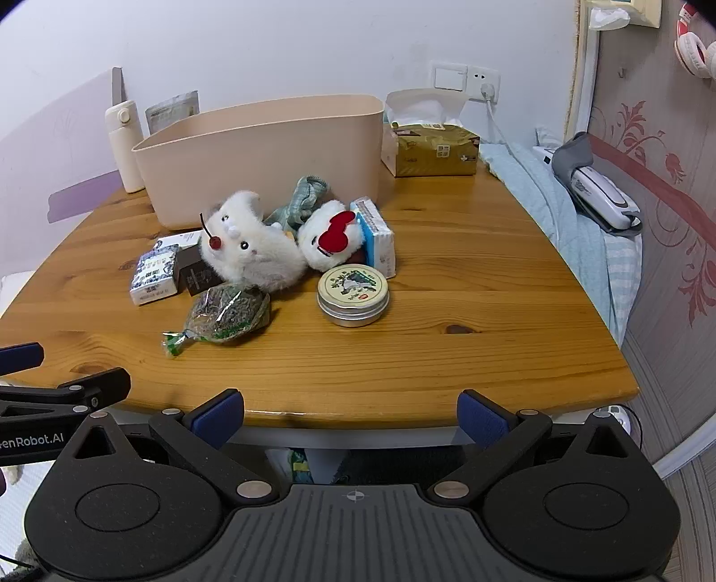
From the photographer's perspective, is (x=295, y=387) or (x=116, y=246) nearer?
(x=295, y=387)

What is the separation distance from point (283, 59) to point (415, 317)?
714 millimetres

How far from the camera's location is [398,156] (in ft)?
1.409

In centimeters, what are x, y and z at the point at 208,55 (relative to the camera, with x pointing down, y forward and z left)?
(-62.2, 56.1, 35.1)

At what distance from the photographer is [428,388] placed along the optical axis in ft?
0.680

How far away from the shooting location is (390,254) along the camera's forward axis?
0.269 metres

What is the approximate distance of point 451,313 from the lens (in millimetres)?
255

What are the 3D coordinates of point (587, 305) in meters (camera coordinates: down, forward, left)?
(-0.010, 0.258, -0.217)

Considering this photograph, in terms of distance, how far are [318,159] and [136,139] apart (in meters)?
0.424

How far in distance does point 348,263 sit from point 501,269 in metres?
0.147

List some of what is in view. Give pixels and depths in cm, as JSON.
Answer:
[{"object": "blue-and-white carton", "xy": [376, 235], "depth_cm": 25.2}, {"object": "gold tissue box", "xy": [432, 150], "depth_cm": 42.6}, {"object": "green checked cloth", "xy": [304, 202], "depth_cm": 27.6}]

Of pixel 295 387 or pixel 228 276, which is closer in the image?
pixel 295 387

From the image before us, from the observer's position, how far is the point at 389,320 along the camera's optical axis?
0.826 feet

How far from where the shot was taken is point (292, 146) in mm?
289

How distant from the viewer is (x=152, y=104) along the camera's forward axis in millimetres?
626

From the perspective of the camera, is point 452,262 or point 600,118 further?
point 600,118

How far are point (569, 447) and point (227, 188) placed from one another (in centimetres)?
35.9

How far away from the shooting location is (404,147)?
419 mm
